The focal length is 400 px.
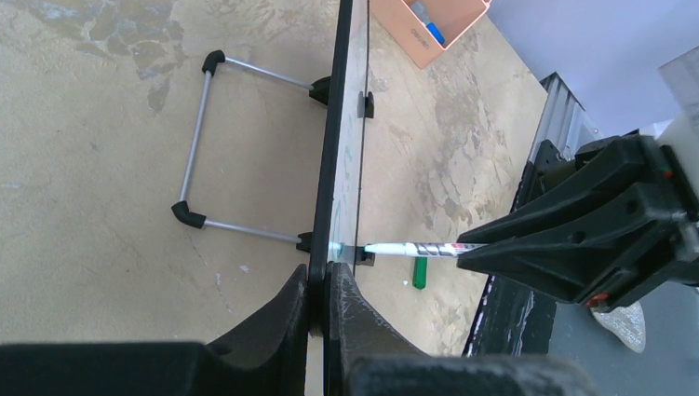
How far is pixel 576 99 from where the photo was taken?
778 mm

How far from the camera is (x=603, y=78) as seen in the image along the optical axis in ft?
2.40

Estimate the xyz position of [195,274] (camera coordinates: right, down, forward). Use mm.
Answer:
(-111, 55, 287)

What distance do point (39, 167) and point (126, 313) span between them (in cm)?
11.0

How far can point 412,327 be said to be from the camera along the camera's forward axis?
0.38m

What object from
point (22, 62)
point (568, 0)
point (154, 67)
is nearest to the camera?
point (22, 62)

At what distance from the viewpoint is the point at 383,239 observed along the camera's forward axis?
398 mm

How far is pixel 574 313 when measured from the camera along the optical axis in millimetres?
531

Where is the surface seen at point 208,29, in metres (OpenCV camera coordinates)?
(-0.128, -0.153, 0.362)

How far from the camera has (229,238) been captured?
0.31 meters

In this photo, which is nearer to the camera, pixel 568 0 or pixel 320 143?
pixel 320 143

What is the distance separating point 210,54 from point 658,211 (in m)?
0.34

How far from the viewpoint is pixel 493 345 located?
0.43m

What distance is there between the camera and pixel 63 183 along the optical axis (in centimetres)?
25.9

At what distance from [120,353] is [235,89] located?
35.1 centimetres

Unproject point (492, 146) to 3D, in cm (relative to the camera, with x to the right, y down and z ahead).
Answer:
(20.3, -7.2, 56.8)

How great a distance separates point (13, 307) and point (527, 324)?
0.48m

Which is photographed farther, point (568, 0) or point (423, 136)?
point (568, 0)

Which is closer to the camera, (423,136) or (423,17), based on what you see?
(423,136)

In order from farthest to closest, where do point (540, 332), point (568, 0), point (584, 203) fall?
point (568, 0), point (540, 332), point (584, 203)

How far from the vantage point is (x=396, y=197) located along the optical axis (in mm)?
427

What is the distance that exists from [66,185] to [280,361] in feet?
0.86

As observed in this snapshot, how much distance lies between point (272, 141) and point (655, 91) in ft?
2.35
